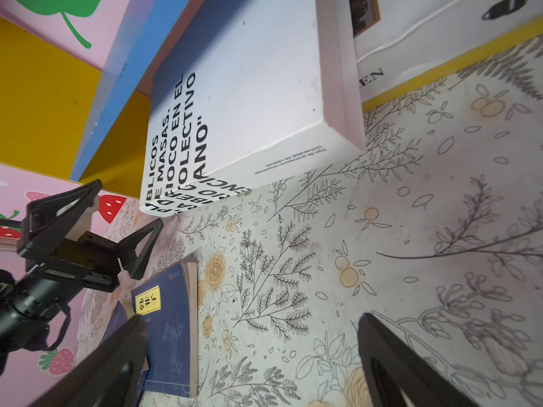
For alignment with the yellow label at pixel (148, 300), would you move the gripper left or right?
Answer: left
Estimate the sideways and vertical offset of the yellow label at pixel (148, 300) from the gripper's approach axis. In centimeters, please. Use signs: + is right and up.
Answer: -15.4, -19.7
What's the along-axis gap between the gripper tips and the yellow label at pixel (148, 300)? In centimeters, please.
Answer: 18.3
